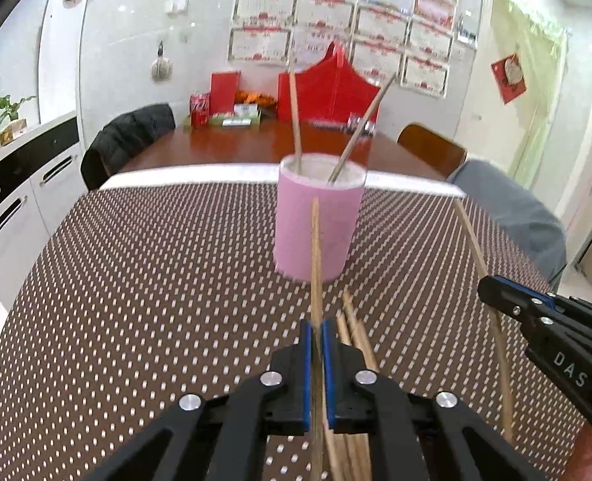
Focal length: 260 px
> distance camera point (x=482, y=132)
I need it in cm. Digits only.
131.6
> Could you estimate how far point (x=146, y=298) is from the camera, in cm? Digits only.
22.8
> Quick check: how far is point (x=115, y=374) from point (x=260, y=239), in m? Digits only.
0.225
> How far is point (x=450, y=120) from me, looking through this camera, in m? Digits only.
1.187
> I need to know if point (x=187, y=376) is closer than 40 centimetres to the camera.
Yes
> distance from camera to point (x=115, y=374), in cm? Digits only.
15.9
